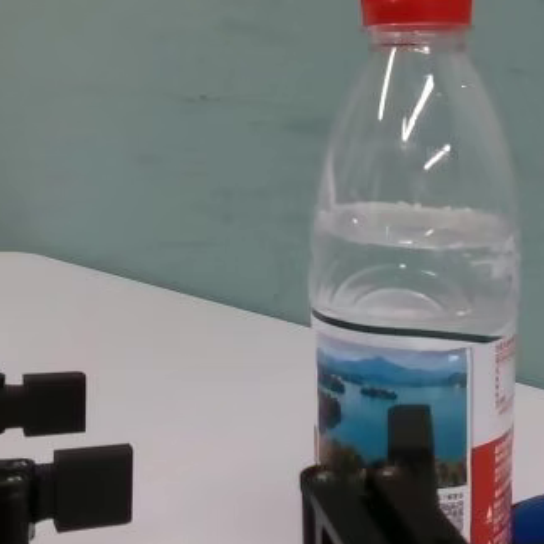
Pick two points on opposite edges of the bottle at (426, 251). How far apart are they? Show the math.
Actual span ≈ 6.1 cm
Endpoints: (310, 249), (518, 254)
Apparent span = sqrt((518 - 310)^2 + (254 - 249)^2) = 208 px
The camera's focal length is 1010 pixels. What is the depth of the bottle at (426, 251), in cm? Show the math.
Depth = focal length * actual span / apparent span = 1010 * 6.1 / 208 = 29.6 cm
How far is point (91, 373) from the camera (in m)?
0.641
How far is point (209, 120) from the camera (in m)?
0.789
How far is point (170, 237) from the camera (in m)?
0.851
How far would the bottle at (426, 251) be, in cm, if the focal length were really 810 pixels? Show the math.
Depth = focal length * actual span / apparent span = 810 * 6.1 / 208 = 23.8 cm
